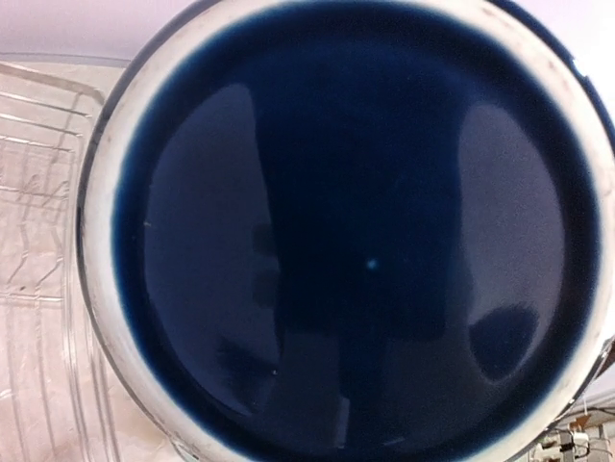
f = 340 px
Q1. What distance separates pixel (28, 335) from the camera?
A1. The distance between the lens and pixel (28, 335) is 0.234 meters.

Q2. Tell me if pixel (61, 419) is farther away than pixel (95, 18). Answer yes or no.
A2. no

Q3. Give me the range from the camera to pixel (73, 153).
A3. The scene depth at pixel (73, 153) is 0.340 meters.

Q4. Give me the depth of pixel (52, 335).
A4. The camera is separated from pixel (52, 335) by 0.254 meters.

